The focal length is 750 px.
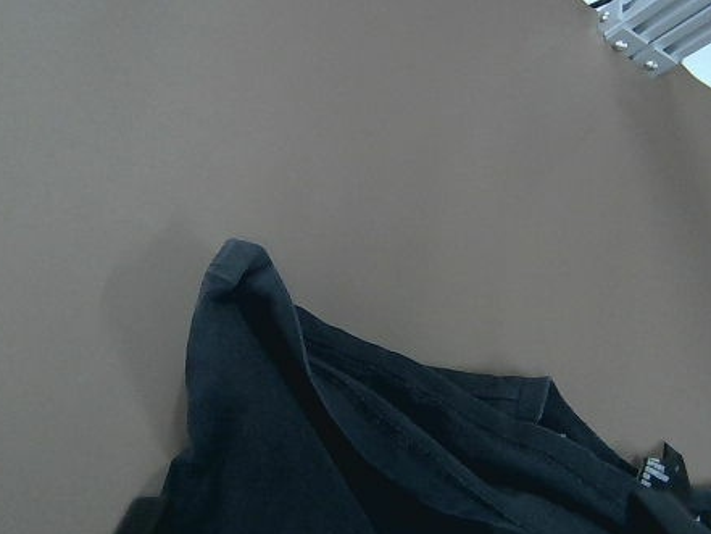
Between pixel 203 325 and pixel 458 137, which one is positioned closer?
pixel 203 325

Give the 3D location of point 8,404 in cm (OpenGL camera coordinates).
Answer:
(-14.8, -5.8, -31.9)

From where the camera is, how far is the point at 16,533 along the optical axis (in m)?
0.309

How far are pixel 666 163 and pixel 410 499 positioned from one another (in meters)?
0.346

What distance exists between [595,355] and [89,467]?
1.027 ft

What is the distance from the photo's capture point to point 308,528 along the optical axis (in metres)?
0.351

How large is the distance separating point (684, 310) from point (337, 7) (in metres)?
0.324

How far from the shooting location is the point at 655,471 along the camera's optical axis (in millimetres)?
464

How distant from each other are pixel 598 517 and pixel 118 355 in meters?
0.286

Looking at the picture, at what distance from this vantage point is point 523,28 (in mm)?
536

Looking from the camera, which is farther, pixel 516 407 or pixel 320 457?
pixel 516 407

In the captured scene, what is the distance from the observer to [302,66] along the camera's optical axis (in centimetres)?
43.4

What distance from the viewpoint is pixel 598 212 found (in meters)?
0.524

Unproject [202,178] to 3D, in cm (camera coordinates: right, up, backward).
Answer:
(-8.0, 4.6, -38.6)

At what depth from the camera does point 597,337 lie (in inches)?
19.25

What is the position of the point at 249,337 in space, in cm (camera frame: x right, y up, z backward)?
(-5.2, -3.4, -36.3)

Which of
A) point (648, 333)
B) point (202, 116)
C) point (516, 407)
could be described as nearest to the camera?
point (202, 116)

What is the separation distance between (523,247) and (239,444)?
0.227 m

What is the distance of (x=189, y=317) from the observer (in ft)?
1.198

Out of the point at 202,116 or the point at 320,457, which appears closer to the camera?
the point at 320,457

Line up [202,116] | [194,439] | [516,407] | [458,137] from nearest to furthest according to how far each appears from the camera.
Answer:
[194,439], [202,116], [516,407], [458,137]

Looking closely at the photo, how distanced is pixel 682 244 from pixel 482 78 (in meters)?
0.202

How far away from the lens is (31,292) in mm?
333
